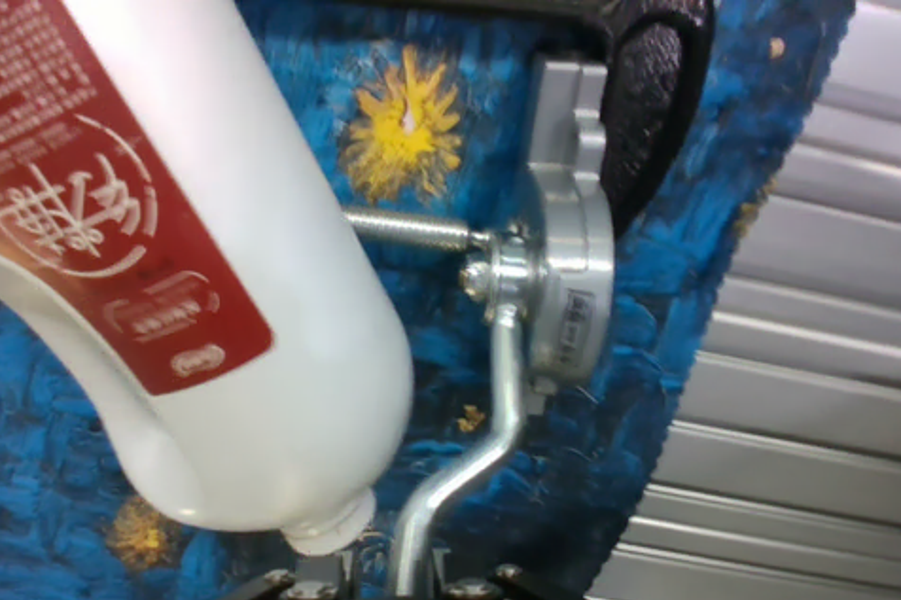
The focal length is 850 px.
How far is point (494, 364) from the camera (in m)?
0.294
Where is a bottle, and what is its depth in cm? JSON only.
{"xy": [70, 131], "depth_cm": 21.4}
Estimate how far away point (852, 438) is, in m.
0.411
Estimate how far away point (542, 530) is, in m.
0.424
